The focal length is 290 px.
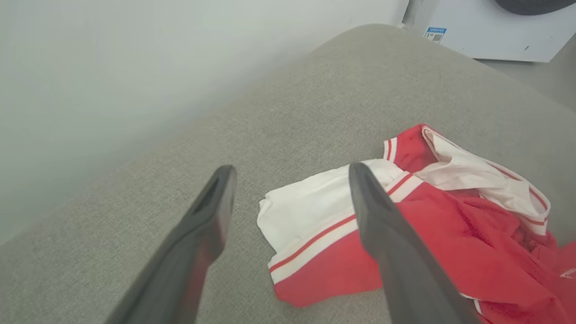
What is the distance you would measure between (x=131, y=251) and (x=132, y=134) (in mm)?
269

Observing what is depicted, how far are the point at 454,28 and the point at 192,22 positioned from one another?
1020mm

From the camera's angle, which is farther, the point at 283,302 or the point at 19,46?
the point at 19,46

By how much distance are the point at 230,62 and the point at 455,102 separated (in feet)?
1.260

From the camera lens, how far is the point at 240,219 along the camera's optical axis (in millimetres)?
273

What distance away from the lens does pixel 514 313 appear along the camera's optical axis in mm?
216

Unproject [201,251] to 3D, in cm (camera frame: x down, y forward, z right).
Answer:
(2.3, 7.5, -2.2)

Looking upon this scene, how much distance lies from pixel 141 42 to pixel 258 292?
14.13 inches

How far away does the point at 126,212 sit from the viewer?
0.282m

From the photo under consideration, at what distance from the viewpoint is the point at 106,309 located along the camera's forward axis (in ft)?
0.737

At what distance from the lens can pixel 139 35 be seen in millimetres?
384

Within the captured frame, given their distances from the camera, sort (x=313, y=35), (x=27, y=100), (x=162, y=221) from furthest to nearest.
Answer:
(x=313, y=35)
(x=27, y=100)
(x=162, y=221)

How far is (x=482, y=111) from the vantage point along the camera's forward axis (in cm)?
39.7

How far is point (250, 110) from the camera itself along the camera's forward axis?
0.385 m

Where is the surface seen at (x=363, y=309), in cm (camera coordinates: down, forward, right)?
(11.8, 22.6, 6.0)

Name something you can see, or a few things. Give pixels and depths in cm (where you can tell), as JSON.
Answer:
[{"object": "white washing machine", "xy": [517, 3]}, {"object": "garment", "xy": [458, 242], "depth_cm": 22.6}]

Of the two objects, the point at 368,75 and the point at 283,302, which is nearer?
the point at 283,302

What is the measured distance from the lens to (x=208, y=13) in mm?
433
